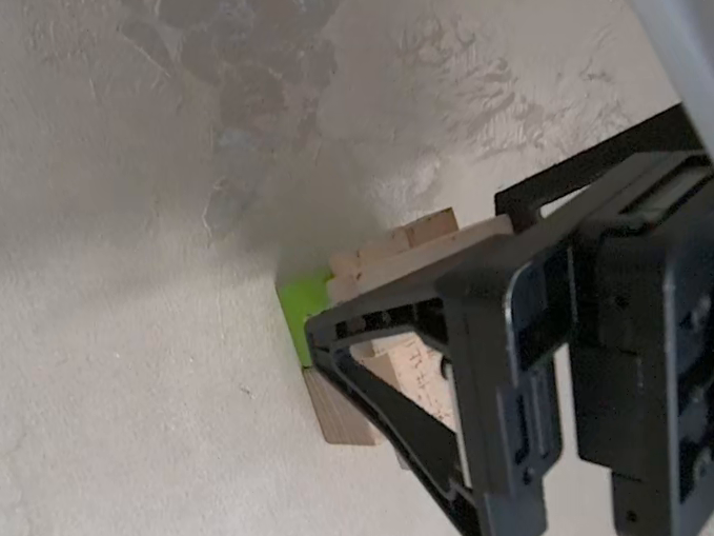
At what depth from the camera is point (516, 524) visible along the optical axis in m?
0.153

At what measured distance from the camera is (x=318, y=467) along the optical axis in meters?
0.261

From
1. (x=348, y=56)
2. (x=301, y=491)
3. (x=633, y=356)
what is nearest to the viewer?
(x=633, y=356)

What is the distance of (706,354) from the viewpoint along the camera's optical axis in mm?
144

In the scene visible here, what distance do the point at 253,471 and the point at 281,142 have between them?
0.114m

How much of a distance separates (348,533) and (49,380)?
0.125 metres

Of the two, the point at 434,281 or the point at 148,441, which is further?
the point at 148,441

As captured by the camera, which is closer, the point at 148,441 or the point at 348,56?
the point at 148,441

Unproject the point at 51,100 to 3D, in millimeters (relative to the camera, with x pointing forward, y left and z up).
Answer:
(221, 95, 47)

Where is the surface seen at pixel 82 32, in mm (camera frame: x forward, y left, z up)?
(232, 88, 68)

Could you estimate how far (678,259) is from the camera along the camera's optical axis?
0.430 feet

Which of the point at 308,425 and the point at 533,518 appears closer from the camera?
the point at 533,518

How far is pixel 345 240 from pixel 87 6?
117 mm

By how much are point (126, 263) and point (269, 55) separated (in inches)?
3.78

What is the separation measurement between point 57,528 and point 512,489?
0.138 m

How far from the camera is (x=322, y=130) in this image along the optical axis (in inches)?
11.27

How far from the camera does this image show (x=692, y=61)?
0.133m

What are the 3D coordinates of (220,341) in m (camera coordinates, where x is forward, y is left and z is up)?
(0.243, 0.049, -0.025)

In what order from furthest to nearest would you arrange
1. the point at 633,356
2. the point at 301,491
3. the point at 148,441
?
the point at 301,491, the point at 148,441, the point at 633,356

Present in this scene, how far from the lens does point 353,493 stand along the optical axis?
0.880 feet

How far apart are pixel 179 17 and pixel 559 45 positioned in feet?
0.707

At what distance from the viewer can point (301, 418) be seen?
0.259 metres

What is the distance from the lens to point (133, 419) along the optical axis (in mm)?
219
